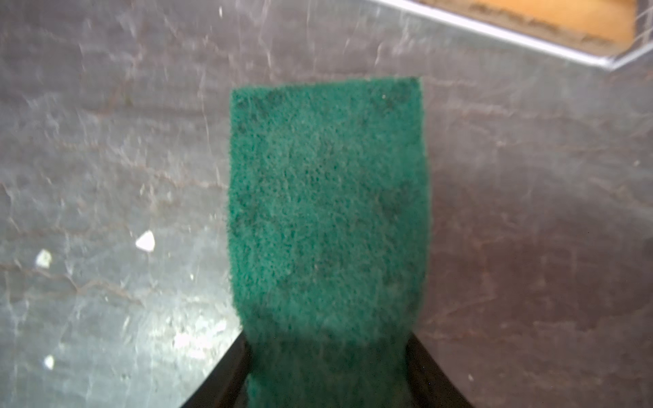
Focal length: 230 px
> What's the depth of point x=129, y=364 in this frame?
0.104 m
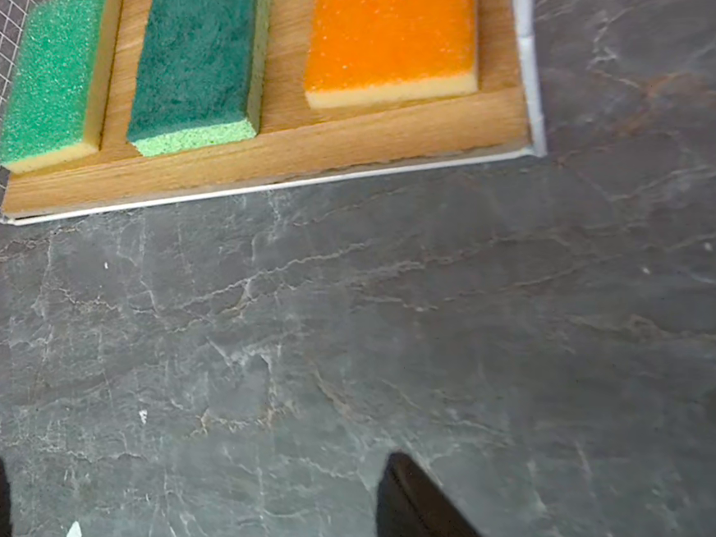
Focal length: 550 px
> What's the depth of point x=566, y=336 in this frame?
0.227 m
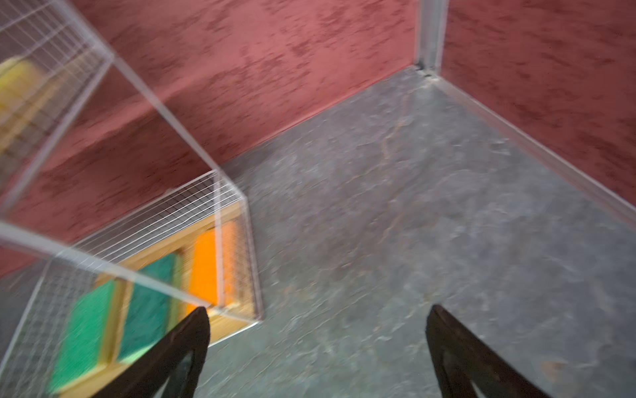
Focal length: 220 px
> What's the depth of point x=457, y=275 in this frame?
0.249 m
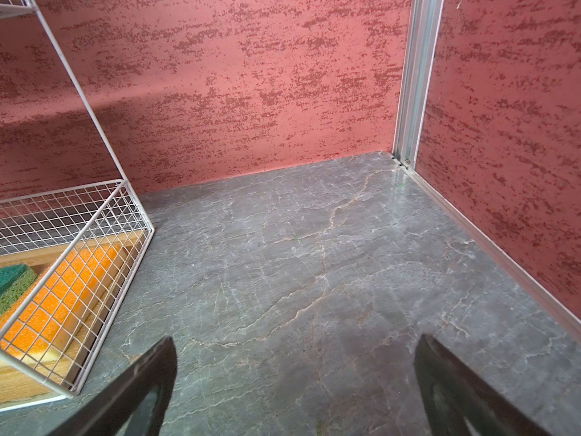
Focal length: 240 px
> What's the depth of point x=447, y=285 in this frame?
0.236 m
